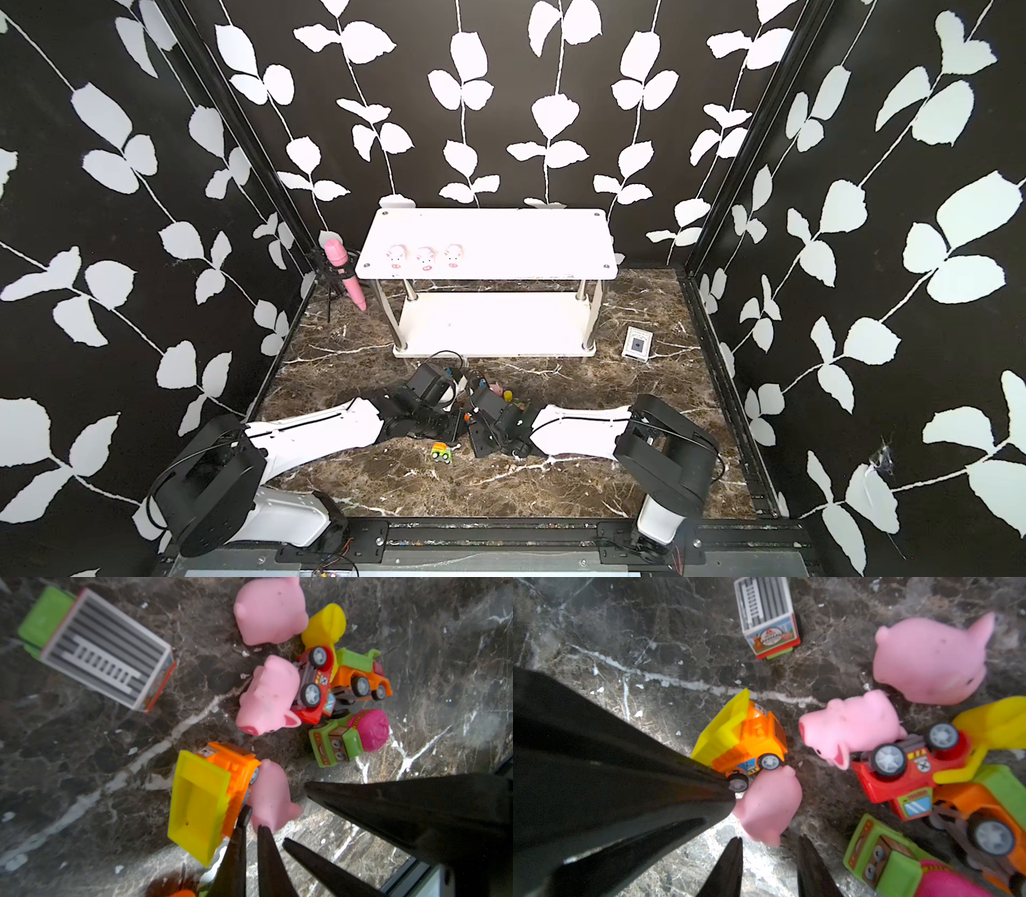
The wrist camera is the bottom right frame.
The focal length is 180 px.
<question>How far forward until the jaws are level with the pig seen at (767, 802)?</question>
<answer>0.010 metres</answer>
